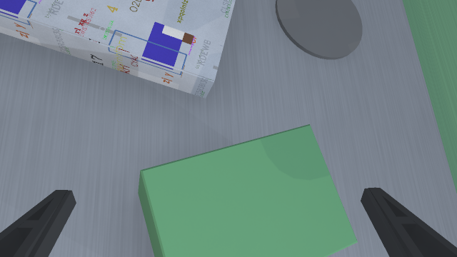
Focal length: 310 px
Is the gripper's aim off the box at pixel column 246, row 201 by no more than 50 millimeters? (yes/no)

Yes

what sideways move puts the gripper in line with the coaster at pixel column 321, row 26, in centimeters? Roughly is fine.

For the coaster at pixel column 321, row 26: 10 centimeters right.

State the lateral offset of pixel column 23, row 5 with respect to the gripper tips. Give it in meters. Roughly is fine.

0.12 meters left or so.

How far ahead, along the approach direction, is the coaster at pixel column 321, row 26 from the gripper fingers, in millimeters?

220 millimeters in the pointing direction.

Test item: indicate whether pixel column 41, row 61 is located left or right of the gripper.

left

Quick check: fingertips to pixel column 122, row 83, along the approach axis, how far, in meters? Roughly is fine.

I'd say 0.13 meters.

